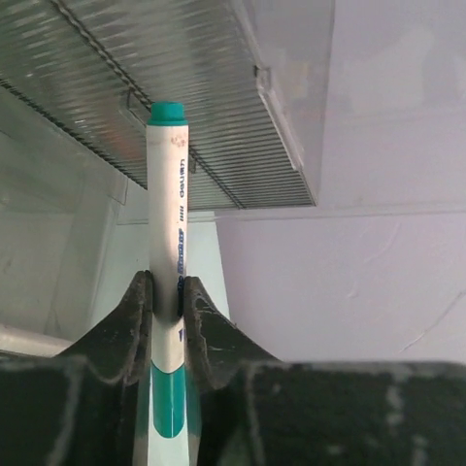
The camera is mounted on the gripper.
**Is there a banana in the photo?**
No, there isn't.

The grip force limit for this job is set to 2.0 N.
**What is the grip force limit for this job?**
The grip force limit is 2.0 N.

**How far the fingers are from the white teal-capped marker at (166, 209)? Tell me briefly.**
4 centimetres from the fingertips.

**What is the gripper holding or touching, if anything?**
The gripper is holding a white marker with teal ends.

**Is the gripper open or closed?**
The gripper is closed around an object.

